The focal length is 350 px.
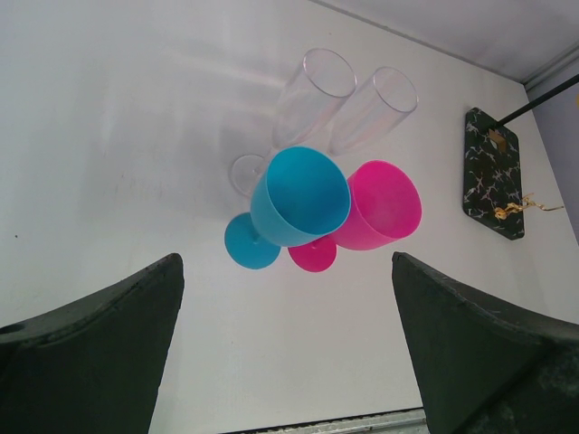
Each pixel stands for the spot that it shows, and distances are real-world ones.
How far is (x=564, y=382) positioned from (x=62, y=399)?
0.303ft

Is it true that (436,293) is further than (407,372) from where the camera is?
No

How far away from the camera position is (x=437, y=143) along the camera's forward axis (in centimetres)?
67.3

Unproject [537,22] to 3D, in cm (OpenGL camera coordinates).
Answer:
(54.8, 43.6, -77.7)

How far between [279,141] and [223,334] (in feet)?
0.735

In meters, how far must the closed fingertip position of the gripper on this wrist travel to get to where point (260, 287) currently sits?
0.294

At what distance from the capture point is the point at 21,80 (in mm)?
401

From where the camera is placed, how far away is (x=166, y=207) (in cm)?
41.9

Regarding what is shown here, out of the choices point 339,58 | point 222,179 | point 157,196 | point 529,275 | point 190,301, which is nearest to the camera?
point 339,58

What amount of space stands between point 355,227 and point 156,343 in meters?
0.247

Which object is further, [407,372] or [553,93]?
[553,93]

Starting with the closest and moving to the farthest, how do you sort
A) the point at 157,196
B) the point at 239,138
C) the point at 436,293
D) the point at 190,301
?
the point at 436,293
the point at 190,301
the point at 157,196
the point at 239,138

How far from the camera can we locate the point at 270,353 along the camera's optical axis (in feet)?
1.345

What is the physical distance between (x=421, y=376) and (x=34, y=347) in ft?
0.357

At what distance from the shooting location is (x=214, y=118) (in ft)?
1.603

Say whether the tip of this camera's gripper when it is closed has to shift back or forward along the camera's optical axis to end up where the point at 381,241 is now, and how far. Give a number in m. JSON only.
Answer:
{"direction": "forward", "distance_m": 0.188}

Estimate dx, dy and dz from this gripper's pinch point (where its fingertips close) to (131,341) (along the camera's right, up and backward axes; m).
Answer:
(-0.044, -0.017, 0.050)

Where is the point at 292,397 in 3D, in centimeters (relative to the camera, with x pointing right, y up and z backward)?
(0.1, -20.7, -40.3)

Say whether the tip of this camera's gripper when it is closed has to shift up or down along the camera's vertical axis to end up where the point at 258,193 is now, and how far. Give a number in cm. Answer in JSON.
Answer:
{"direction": "up", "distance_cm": 3.9}

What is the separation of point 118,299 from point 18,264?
332mm

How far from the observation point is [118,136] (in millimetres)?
426

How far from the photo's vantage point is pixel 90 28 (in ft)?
1.506

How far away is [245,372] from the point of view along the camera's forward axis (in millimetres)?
392

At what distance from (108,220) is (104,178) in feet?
0.167

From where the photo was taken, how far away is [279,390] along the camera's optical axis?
1.311 ft

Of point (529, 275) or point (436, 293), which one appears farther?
point (529, 275)

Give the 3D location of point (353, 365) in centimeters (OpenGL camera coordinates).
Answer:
(7.8, -18.9, -44.7)
